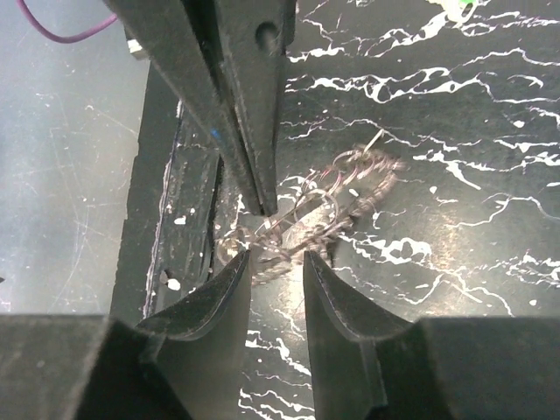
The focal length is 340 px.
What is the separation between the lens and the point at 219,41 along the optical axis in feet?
0.379

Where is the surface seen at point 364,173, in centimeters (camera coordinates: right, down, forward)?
(8.4, -4.0, 34.2)

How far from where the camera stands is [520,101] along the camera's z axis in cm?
30.1

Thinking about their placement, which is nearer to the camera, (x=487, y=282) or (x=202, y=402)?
(x=202, y=402)

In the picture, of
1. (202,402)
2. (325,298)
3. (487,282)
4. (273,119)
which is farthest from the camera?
(487,282)

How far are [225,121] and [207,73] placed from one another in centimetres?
1.8

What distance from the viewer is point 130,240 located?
0.430 meters

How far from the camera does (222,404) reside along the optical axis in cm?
8.0

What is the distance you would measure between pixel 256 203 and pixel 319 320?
0.072m

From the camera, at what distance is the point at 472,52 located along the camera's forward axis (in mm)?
315

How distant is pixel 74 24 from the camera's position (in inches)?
19.03

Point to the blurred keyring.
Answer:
[325, 211]

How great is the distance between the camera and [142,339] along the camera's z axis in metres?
0.041

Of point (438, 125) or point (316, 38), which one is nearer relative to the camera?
point (438, 125)

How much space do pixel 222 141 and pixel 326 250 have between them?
0.239 meters

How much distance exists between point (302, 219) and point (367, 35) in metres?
0.199

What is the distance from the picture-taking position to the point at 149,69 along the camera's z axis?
0.435 meters

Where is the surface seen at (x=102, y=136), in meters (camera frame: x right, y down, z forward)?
(-0.237, -0.102, 0.454)
